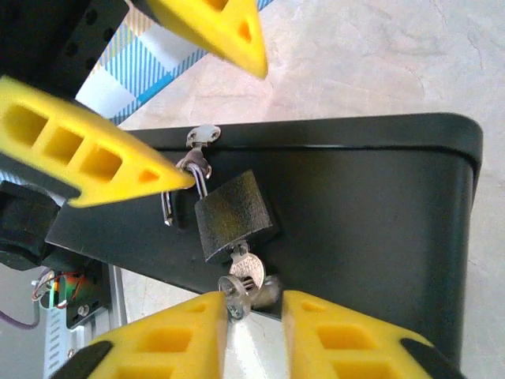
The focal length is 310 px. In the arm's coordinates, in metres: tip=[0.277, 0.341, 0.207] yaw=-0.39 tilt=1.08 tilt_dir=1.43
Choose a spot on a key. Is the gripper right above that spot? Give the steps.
Key: pixel (246, 272)
Where the gripper would land: (277, 318)
Offset right in the picture ≈ -0.008 m
Offset up in the picture ≈ 0.015 m
Picture right, in the arm's axes = (cos(yaw), sin(yaw)) = (cos(-0.39), sin(-0.39)) = (0.925, -0.380)
Picture up, in the arm's axes = (-sin(yaw), cos(yaw)) = (0.380, 0.925)
Move = offset right × picture right + offset up × picture up = -0.008 × (0.925, -0.380) + 0.015 × (0.380, 0.925) = (-0.002, 0.017) m
Target = tip + move = (0.277, 0.341) + (-0.002, 0.017) = (0.275, 0.358) m
Length of the move = √((-0.002)² + 0.017²) = 0.017 m
Lined up (within 0.02 m)? 0.017 < 0.02, so yes
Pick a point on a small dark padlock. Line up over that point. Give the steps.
Small dark padlock: pixel (233, 213)
Where the gripper would land: (277, 318)
Offset right in the picture ≈ -0.011 m
Offset up in the picture ≈ 0.038 m
Picture right, in the arm's axes = (cos(yaw), sin(yaw)) = (cos(-0.39), sin(-0.39)) = (0.925, -0.380)
Picture up, in the arm's axes = (-sin(yaw), cos(yaw)) = (0.380, 0.925)
Move = offset right × picture right + offset up × picture up = -0.011 × (0.925, -0.380) + 0.038 × (0.380, 0.925) = (0.004, 0.039) m
Target = tip + move = (0.277, 0.341) + (0.004, 0.039) = (0.281, 0.380) m
Length of the move = √(0.004² + 0.039²) = 0.039 m
Lined up before the move (within 0.02 m)? 0.039 ≥ 0.02, so no
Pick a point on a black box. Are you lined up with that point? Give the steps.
Black box: pixel (379, 204)
Where the gripper would land: (277, 318)
Offset right in the picture ≈ 0.041 m
Offset up in the picture ≈ 0.033 m
Picture right, in the arm's axes = (cos(yaw), sin(yaw)) = (cos(-0.39), sin(-0.39)) = (0.925, -0.380)
Picture up, in the arm's axes = (-sin(yaw), cos(yaw)) = (0.380, 0.925)
Move = offset right × picture right + offset up × picture up = 0.041 × (0.925, -0.380) + 0.033 × (0.380, 0.925) = (0.050, 0.015) m
Target = tip + move = (0.277, 0.341) + (0.050, 0.015) = (0.327, 0.356) m
Length of the move = √(0.050² + 0.015²) = 0.052 m
Lined up (within 0.02 m)? 0.052 ≥ 0.02, so no
